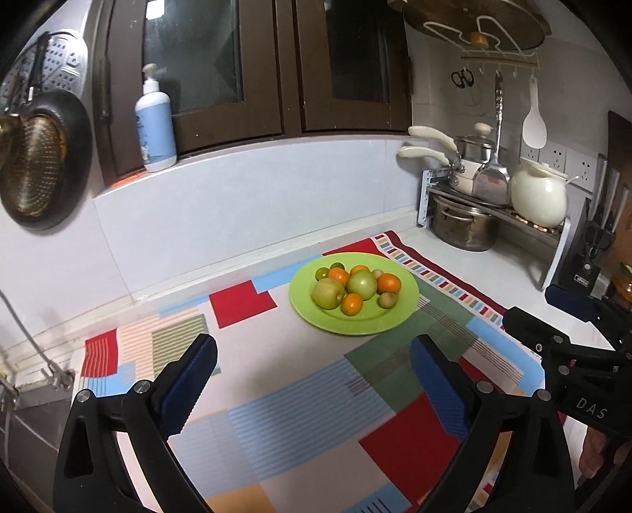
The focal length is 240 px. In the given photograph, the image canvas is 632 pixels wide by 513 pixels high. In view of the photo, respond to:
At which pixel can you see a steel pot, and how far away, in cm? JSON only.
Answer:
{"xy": [464, 229], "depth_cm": 49.8}

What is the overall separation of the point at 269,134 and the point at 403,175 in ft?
1.137

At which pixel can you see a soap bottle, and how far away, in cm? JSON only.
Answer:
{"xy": [155, 126], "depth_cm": 26.6}

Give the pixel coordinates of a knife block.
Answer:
(582, 279)

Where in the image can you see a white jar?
(539, 193)

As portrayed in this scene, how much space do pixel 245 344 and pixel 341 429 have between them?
0.610 feet

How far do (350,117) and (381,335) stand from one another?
475mm

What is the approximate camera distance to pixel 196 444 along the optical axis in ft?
0.658

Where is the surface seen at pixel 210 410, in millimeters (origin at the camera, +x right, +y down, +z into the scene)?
(-127, 176, 244)

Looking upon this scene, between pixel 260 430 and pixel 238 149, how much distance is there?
42.4cm

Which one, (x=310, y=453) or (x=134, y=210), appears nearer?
(x=310, y=453)

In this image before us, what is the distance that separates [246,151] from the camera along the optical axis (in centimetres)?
35.9

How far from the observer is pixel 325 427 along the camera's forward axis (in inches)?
8.92

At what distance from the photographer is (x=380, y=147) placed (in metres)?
0.487

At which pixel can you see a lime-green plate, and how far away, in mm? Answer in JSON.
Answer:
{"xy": [407, 294], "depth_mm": 384}

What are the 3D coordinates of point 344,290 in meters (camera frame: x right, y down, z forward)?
(0.050, 0.036, 0.380)

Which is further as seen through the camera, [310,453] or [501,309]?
[501,309]

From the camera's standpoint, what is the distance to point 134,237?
0.321 metres

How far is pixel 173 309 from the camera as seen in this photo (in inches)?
15.32

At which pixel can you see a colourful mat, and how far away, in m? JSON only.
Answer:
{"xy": [300, 418], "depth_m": 0.238}

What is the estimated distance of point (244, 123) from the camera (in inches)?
15.34

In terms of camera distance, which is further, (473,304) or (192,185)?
(473,304)

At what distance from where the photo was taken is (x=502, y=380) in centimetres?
23.1
